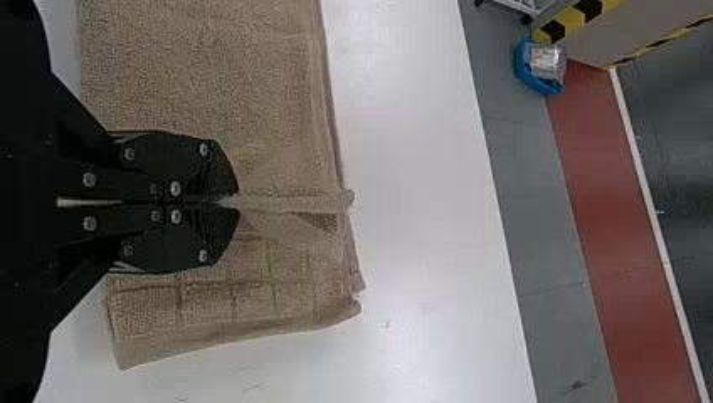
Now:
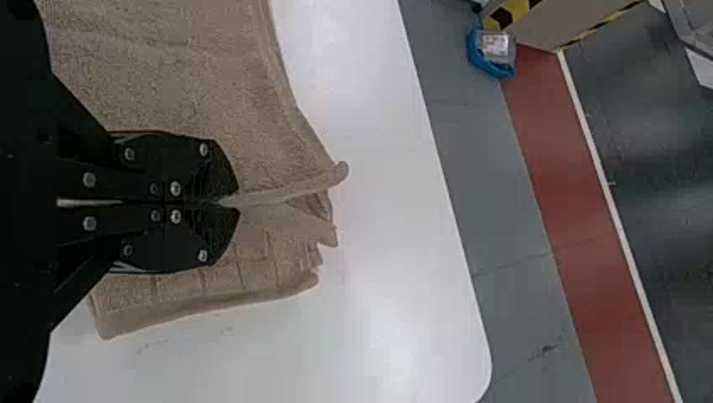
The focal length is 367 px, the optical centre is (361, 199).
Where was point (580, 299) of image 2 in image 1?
[617, 334]
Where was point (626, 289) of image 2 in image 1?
[669, 328]
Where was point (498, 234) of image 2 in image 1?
[533, 257]
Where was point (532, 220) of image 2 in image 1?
[570, 246]
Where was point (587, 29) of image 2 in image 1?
[646, 46]
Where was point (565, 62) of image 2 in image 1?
[618, 81]
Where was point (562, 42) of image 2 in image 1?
[616, 59]
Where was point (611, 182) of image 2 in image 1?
[659, 210]
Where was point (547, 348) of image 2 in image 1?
[577, 384]
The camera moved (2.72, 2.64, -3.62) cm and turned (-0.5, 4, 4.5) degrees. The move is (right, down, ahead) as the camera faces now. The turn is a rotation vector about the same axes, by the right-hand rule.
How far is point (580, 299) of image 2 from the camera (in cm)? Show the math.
In image 1: (617, 334)
Lens distortion: small
With the camera's turn undone = (617, 334) rotated by (0.5, -4, -4.5) degrees = (589, 306)
Parallax in x = 589 - 580 = 9 px, too small to triangulate
Estimated depth ≈ 198.0 cm
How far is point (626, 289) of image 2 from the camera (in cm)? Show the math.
In image 1: (669, 328)
Lens distortion: small
With the camera's turn undone = (669, 328) rotated by (0.5, -4, -4.5) degrees = (635, 295)
Parallax in x = 635 - 626 = 9 px, too small to triangulate
Estimated depth ≈ 228.9 cm
